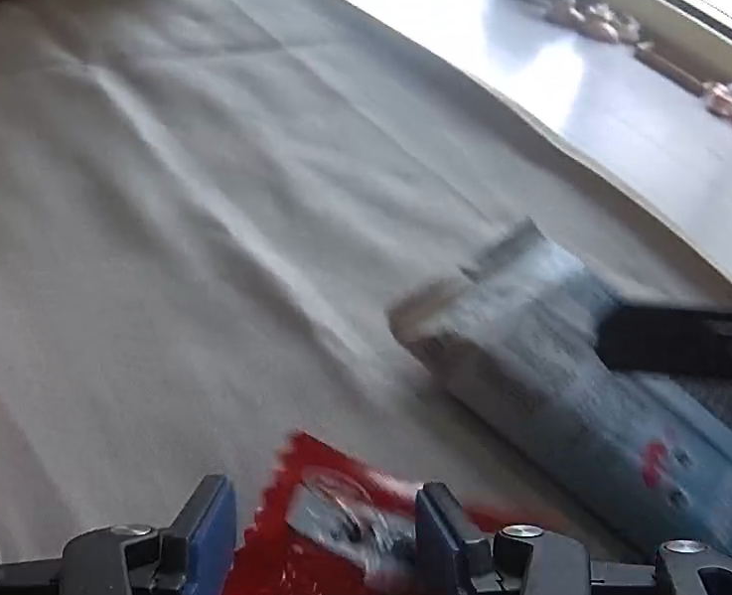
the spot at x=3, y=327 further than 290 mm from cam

no

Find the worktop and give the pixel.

x=122, y=182

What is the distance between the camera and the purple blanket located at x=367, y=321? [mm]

I don't see a purple blanket.

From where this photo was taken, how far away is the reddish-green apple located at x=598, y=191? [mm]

The camera can't see the reddish-green apple from here.

